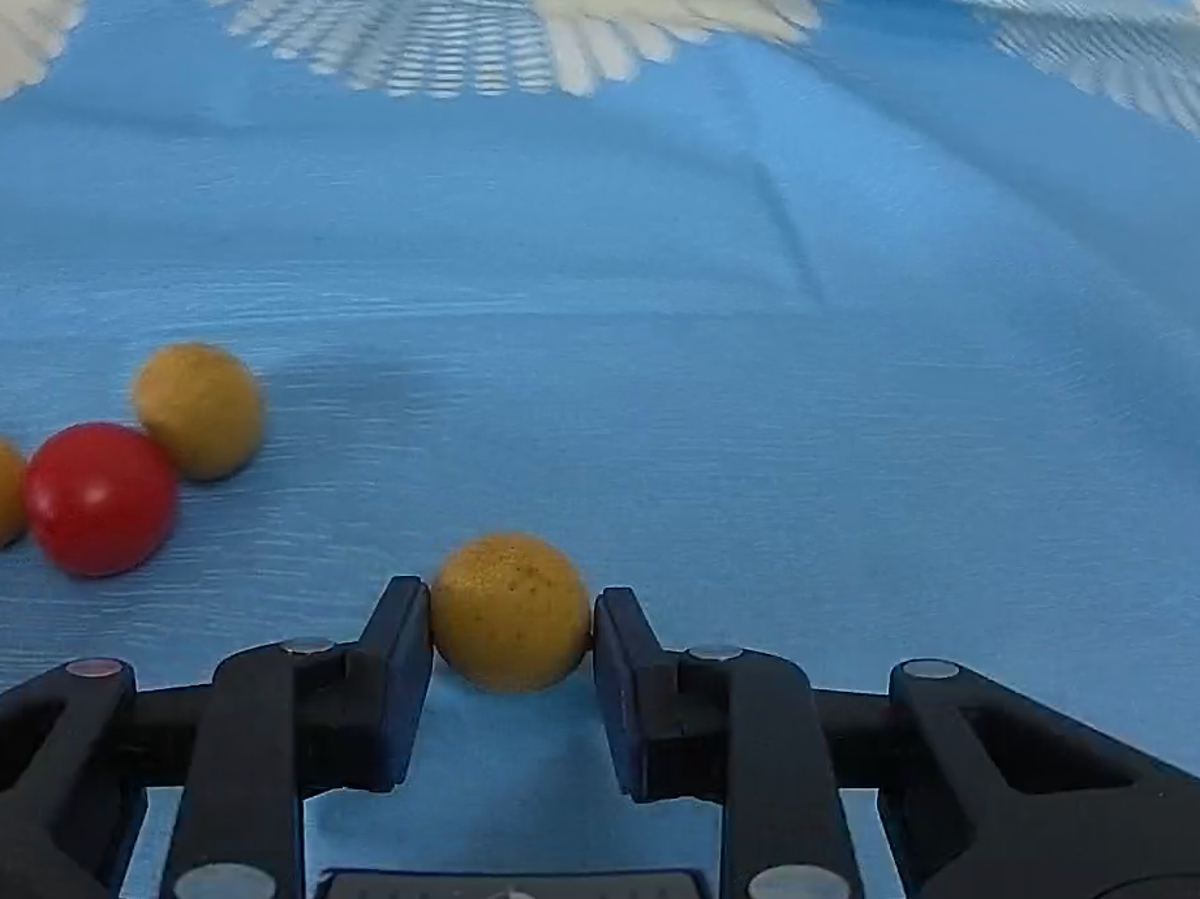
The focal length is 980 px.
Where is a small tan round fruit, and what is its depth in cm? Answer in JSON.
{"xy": [508, 610], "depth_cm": 12.6}
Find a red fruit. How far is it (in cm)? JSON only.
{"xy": [99, 498], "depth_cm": 17.1}
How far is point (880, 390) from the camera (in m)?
0.21
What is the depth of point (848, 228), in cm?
24.5
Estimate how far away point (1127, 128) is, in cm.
29.1
